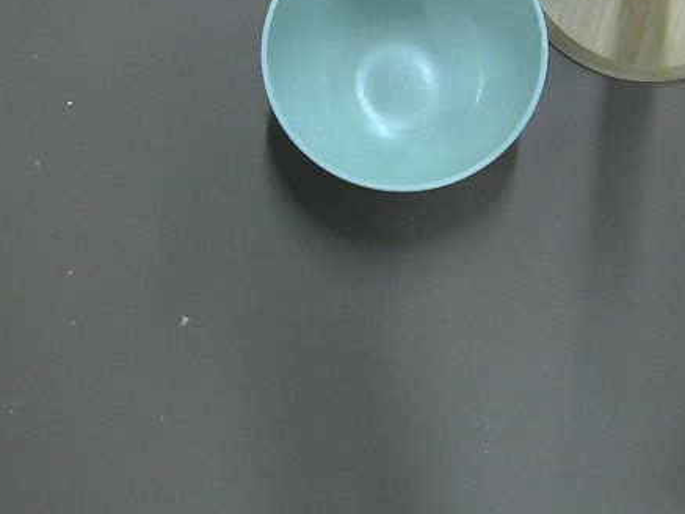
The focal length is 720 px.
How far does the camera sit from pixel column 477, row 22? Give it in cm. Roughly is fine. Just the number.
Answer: 36
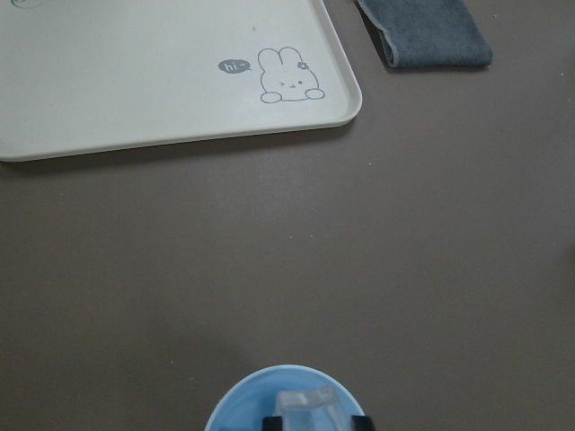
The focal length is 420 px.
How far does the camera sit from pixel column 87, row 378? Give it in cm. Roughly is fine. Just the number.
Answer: 25
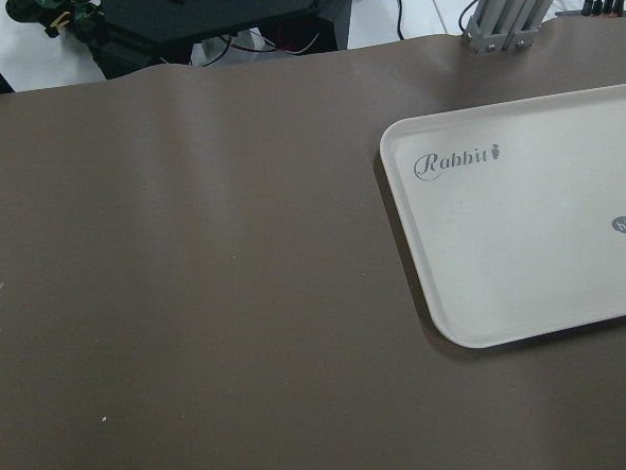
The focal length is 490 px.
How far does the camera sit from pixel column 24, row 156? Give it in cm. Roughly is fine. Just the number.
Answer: 46
